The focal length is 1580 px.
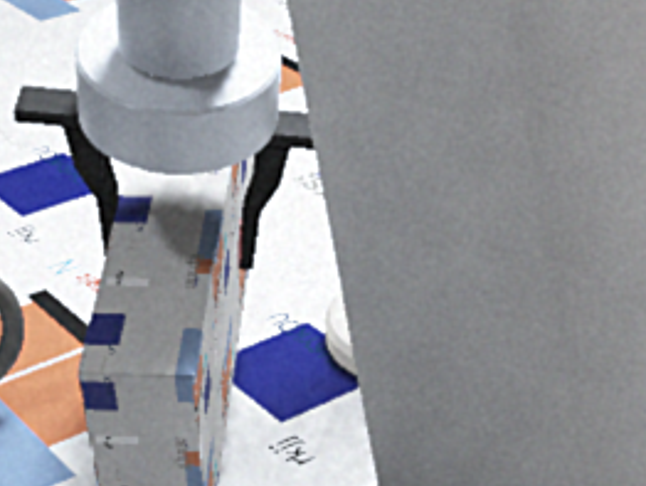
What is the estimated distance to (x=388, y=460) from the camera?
303mm

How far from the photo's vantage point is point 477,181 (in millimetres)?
272

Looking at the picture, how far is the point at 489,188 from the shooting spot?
272 millimetres

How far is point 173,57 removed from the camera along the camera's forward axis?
1.728 ft

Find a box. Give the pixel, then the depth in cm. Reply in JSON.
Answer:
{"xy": [166, 349], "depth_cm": 54.5}

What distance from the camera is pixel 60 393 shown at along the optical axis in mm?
724
